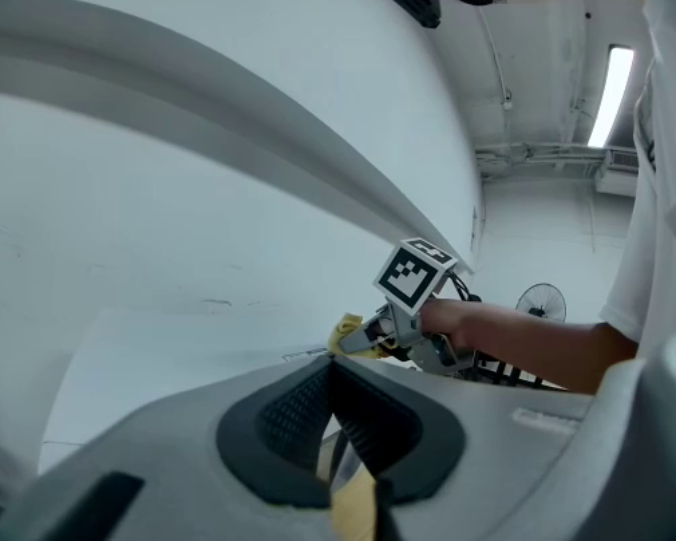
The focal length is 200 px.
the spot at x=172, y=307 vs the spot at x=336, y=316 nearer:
The spot at x=172, y=307
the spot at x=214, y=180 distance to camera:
425 mm
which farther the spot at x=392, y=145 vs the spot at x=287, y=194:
The spot at x=392, y=145
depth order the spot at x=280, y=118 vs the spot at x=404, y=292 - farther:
The spot at x=280, y=118
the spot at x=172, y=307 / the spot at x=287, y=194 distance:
448 mm
